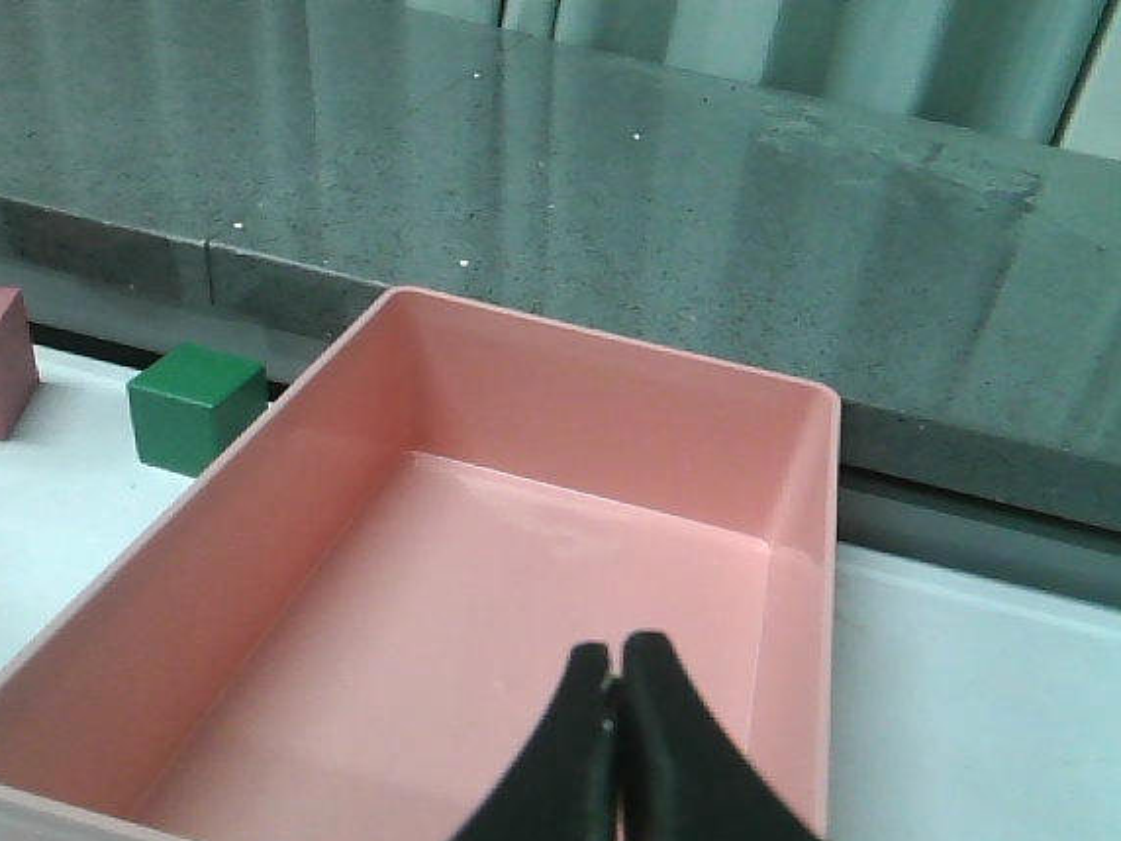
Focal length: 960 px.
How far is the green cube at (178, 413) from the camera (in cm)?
50.4
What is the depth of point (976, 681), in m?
0.487
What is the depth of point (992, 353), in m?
0.581
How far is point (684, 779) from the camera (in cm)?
8.1
